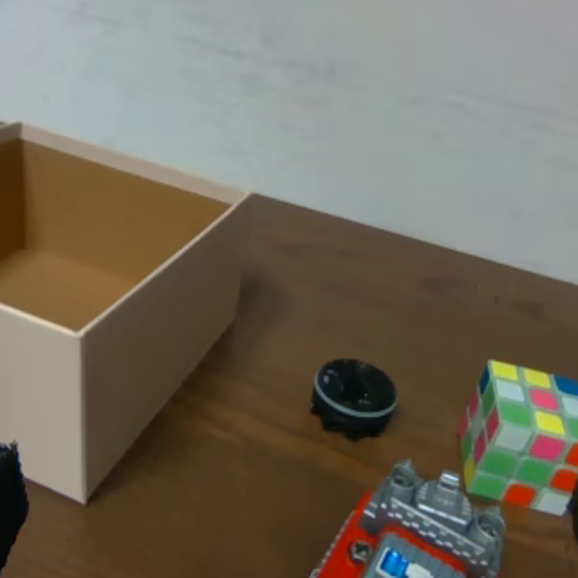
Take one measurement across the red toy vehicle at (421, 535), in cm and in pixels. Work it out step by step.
True size ≈ 6.8 cm
Edge pixels: (338, 535), (503, 535)
Size in pixels = 503 − 338 = 165 px
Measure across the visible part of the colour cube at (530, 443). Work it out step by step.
True size ≈ 7.4 cm
Edge pixels: (516, 502), (547, 374)
Size in pixels = √((547 − 516)² + (502 − 374)²) = 132 px
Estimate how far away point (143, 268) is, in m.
0.439
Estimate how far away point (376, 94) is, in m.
0.559
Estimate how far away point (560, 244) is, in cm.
57.8
